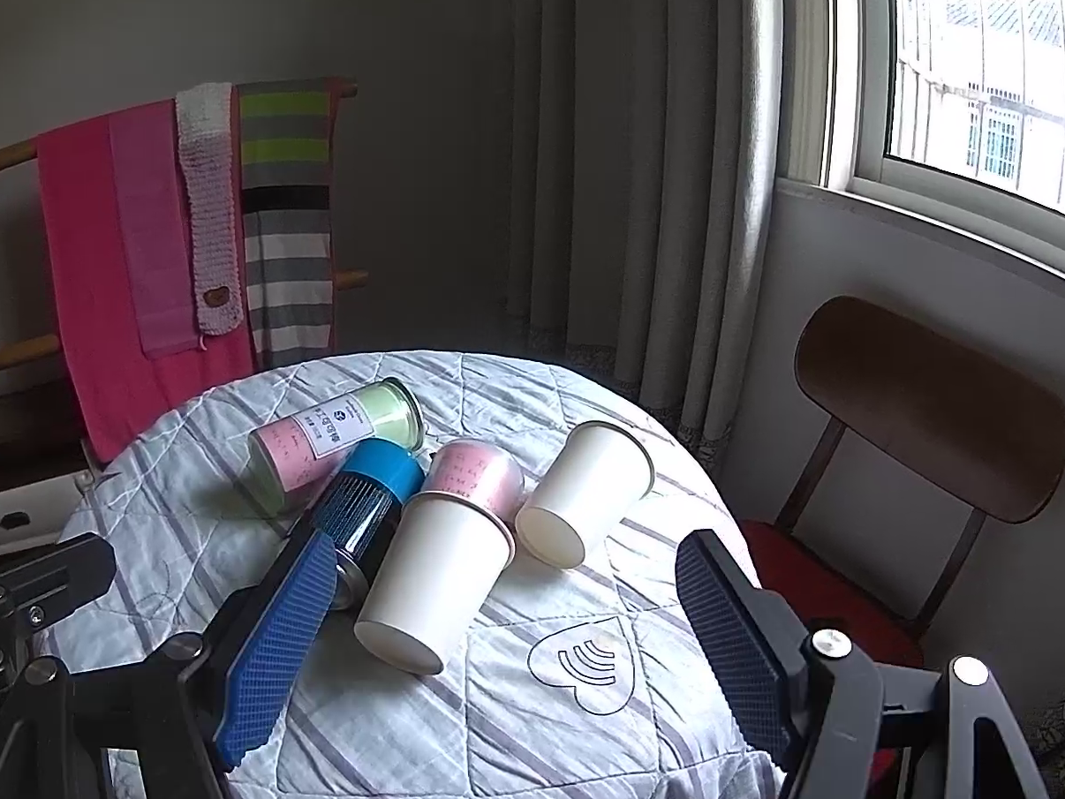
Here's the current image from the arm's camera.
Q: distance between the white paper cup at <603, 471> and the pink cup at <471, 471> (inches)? Approximately 3.4 in.
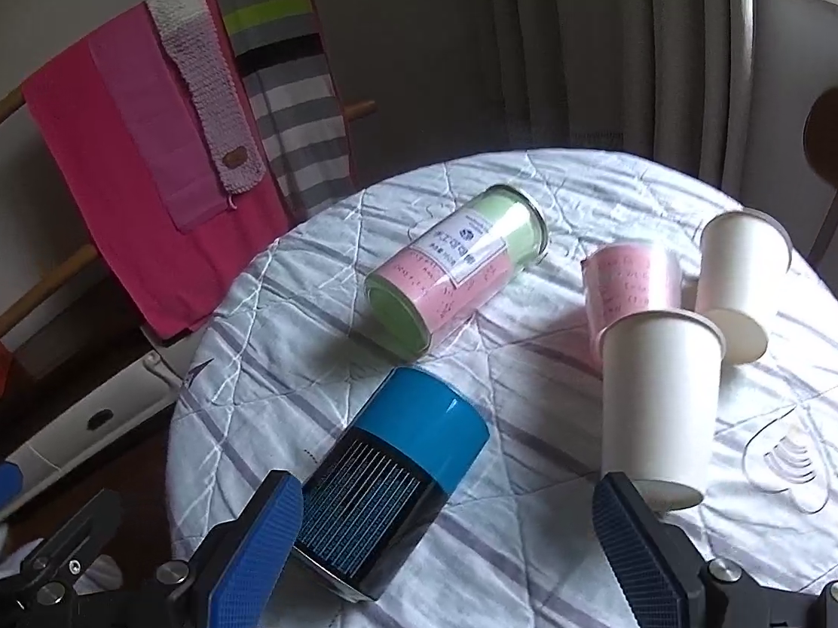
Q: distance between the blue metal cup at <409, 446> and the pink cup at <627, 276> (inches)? Approximately 6.3 in.
